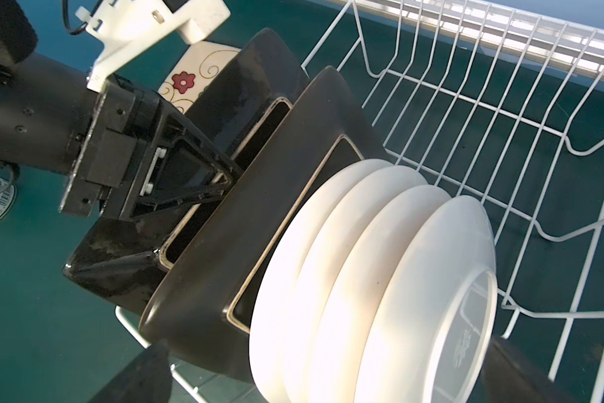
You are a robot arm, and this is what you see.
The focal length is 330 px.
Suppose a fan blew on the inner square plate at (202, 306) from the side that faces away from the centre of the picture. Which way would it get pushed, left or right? right
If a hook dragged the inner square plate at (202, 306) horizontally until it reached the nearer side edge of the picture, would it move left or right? left
